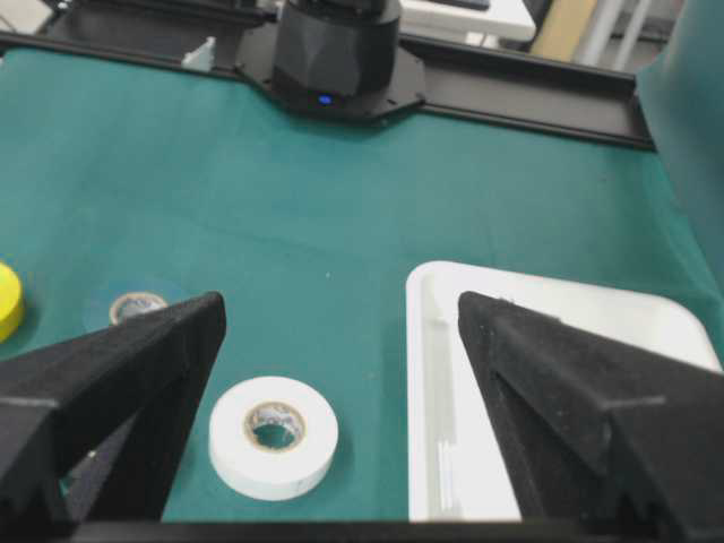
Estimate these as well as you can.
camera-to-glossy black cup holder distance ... no glossy black cup holder in view
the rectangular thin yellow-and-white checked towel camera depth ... not in the image
pixel column 362, row 454 depth (from camera) ... 0.445 meters
lens-to-white roll distance ... 0.443 meters
pixel column 419, row 141 ↔ pixel column 620, row 488 distance ... 0.669 meters
